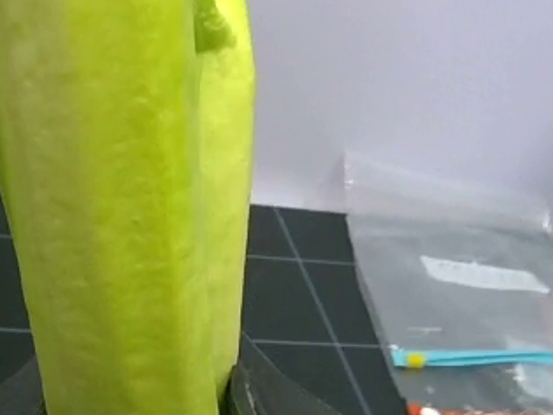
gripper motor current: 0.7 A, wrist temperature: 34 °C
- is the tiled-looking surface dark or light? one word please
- dark
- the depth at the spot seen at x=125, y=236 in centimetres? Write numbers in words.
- seven centimetres
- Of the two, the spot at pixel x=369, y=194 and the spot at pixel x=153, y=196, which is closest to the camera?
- the spot at pixel x=153, y=196
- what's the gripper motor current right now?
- 0.7 A
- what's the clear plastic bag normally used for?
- it's used for storing things and keeping them sealed up.
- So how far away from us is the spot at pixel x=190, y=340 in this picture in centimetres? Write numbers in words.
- eight centimetres
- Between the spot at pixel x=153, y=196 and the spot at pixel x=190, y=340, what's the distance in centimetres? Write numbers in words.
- two centimetres
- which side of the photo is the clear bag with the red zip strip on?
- right side, but the strip is blue
